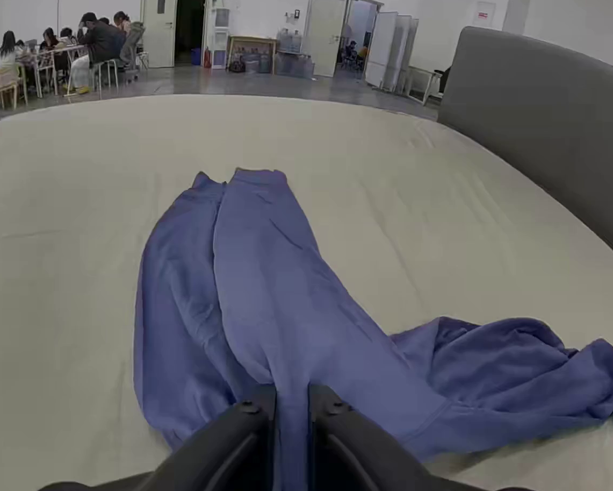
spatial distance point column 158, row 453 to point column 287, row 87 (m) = 5.21
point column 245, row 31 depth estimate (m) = 5.49
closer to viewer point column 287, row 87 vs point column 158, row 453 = point column 158, row 453
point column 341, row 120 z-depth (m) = 0.95
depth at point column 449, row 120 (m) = 1.26
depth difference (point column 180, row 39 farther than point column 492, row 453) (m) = 5.37
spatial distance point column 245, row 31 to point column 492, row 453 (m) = 7.31
